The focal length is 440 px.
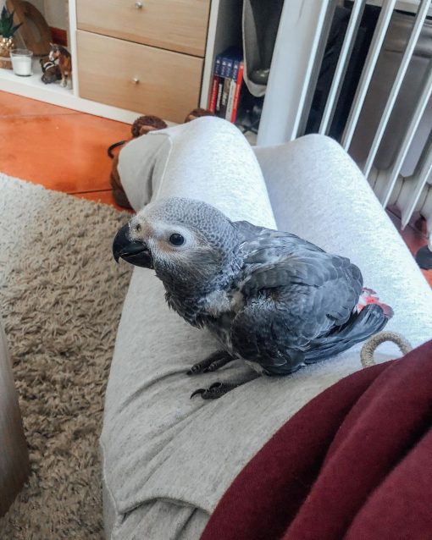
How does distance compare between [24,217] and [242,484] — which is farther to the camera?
[24,217]

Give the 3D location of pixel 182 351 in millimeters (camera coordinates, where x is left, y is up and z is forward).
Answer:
(48, -118, 639)

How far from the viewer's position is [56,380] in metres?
0.99

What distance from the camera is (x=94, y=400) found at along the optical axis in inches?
37.9

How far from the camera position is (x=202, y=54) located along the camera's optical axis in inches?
68.2

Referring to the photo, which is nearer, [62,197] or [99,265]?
[99,265]

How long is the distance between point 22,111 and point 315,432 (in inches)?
81.0

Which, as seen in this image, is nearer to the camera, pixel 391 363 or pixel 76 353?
pixel 391 363

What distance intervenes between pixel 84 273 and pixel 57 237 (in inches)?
7.3

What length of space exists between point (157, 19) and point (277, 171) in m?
1.04

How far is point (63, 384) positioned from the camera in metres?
0.99

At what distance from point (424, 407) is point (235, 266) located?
31cm

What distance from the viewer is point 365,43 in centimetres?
135

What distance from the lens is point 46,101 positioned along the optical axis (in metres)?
2.09

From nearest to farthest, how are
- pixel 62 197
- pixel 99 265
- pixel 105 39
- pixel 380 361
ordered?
pixel 380 361 < pixel 99 265 < pixel 62 197 < pixel 105 39

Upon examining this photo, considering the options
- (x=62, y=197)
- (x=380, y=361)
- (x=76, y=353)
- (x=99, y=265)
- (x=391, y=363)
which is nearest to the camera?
(x=391, y=363)

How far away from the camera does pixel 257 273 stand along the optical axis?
582 millimetres

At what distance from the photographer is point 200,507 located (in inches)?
16.8

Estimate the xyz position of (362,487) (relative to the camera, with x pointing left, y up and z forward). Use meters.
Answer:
(-0.11, -0.16, 0.32)

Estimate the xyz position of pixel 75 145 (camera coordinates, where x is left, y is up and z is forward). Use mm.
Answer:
(584, 521, 1842)

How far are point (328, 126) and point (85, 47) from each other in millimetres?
1118

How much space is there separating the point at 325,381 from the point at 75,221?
1.11m

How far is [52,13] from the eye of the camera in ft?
7.45
